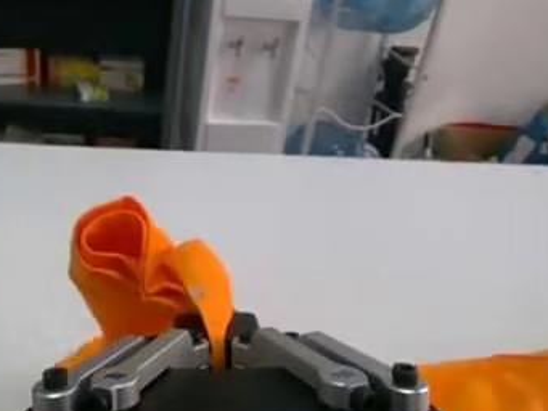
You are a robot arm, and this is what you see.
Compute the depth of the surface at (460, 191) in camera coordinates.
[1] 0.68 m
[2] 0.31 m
[1]
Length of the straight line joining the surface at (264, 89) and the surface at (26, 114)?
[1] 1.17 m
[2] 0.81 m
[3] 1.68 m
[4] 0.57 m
[2]
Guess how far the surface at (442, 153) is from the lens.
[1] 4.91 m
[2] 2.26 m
[2]
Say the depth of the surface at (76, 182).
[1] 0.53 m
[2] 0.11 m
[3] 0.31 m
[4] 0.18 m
[1]
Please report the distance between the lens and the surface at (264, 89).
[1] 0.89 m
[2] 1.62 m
[2]
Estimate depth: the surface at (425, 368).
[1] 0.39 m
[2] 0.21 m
[1]
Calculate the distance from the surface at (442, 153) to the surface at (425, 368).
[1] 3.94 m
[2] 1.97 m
[2]
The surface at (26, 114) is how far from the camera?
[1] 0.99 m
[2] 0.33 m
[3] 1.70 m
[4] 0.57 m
[3]
